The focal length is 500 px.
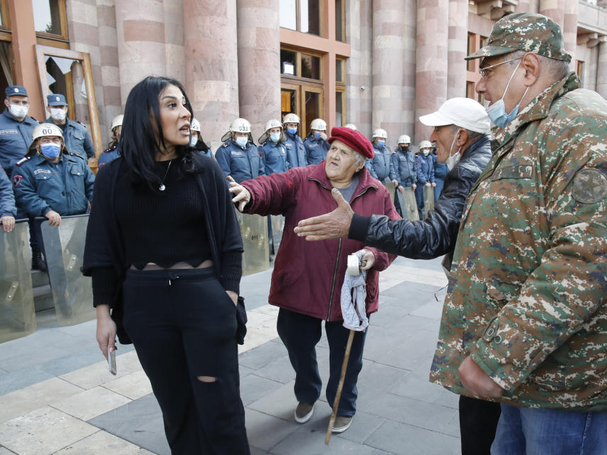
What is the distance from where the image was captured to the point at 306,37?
12.7 meters

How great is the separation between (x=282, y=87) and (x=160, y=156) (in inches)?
422

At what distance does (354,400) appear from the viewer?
10.9 ft

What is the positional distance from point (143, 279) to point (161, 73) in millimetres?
7548

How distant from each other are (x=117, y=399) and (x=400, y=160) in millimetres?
9985

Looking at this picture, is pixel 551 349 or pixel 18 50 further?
pixel 18 50

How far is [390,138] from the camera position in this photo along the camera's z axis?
47.4ft

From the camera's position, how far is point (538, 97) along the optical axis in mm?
1555

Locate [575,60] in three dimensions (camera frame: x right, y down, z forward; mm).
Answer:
(12675, -7780, 23108)

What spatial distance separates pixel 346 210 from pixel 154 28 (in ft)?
25.5

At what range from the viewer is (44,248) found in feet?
17.2

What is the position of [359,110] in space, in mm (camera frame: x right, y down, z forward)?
(1608, -3383, 14506)

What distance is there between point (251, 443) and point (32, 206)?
3.89m

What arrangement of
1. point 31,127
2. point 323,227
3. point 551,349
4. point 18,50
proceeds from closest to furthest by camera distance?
point 551,349
point 323,227
point 31,127
point 18,50

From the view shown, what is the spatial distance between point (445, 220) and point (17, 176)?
5.16 m

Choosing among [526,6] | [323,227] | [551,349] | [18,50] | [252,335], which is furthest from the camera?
[526,6]

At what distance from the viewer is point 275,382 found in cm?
394

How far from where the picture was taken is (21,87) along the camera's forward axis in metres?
6.78

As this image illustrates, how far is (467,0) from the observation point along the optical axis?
15.2 m

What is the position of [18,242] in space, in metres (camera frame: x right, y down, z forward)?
(-2.81, 0.14, 5.06)

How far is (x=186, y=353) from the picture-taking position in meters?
2.34

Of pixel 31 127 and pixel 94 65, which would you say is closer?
pixel 31 127
